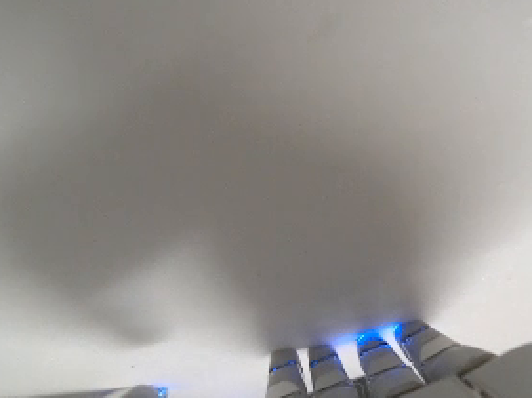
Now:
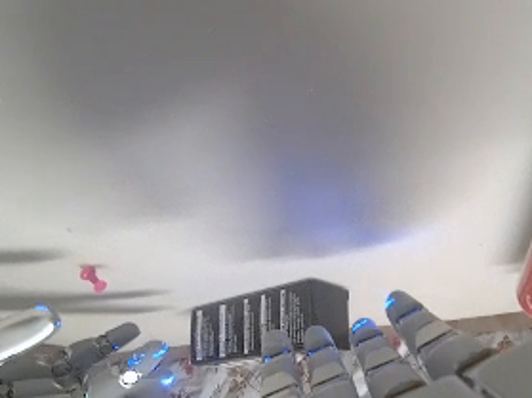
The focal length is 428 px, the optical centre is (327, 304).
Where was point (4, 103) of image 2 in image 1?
[95, 278]
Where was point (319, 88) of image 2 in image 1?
[392, 223]
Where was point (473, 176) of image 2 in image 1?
out of view
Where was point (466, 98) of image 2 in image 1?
out of view
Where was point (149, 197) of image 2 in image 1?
[216, 330]
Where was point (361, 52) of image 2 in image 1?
[437, 190]
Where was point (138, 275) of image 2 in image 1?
[196, 394]
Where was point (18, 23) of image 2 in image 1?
[118, 218]
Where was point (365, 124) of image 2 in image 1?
[434, 244]
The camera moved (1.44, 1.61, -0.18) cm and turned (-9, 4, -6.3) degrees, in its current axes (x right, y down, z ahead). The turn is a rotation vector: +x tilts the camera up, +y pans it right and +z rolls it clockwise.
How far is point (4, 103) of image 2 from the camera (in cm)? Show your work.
Same point in image 1: (95, 278)
Lens distortion: small, but non-square pixels can throw off triangulation
Depth by eye ≈ 10.9 cm
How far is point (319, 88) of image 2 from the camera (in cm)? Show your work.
Same point in image 1: (392, 223)
Lens distortion: small, but non-square pixels can throw off triangulation
Depth by eye ≈ 11.0 cm
